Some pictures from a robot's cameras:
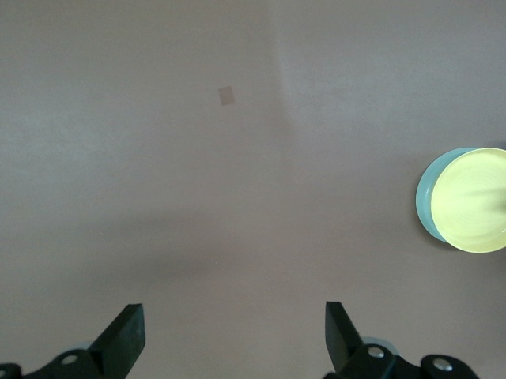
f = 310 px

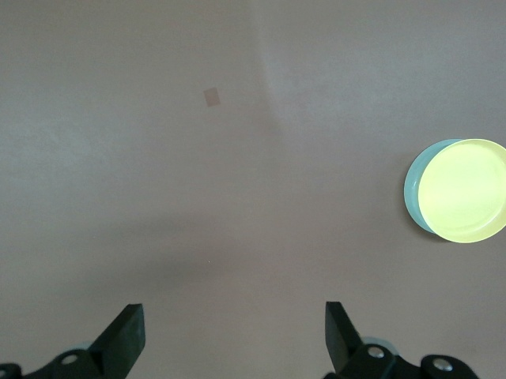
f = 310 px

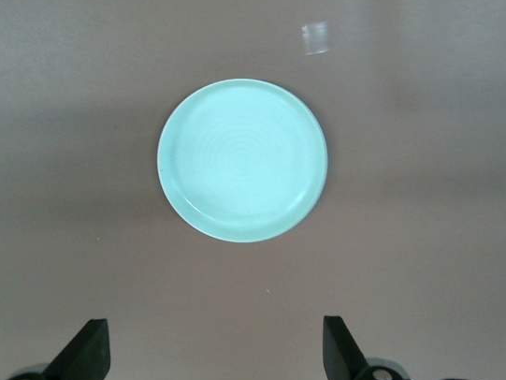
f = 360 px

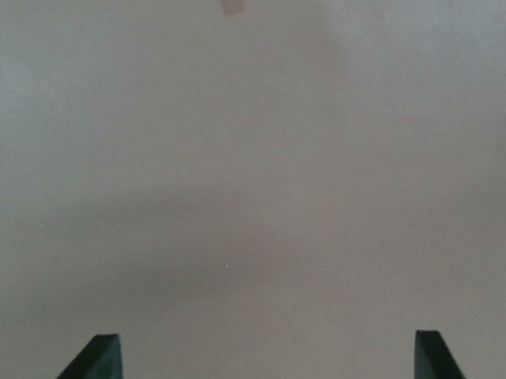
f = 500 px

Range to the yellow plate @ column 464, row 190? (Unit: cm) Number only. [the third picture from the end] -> 54.0
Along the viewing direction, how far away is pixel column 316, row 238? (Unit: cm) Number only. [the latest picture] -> 58.2
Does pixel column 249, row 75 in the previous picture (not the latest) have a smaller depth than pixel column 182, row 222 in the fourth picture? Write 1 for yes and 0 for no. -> 1
